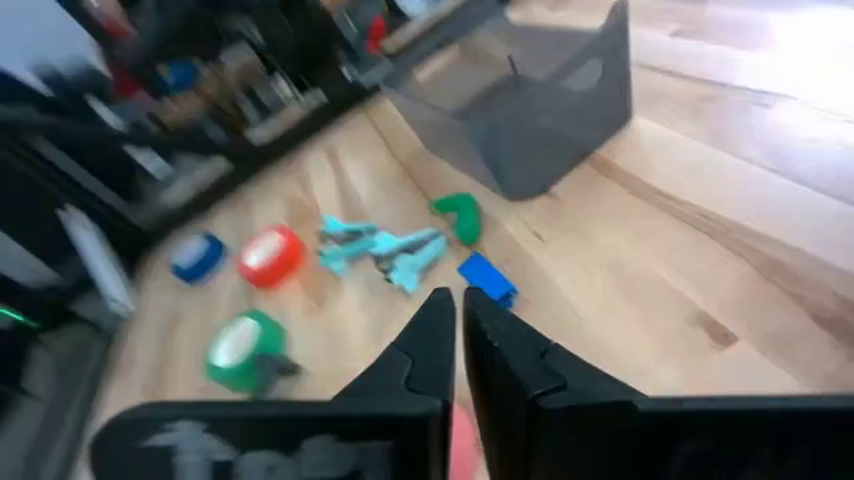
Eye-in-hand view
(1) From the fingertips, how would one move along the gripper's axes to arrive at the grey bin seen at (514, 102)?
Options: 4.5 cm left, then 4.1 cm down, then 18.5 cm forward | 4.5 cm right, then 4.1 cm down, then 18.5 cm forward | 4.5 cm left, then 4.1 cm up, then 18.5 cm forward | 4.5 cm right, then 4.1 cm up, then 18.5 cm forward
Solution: 4.5 cm right, then 4.1 cm up, then 18.5 cm forward
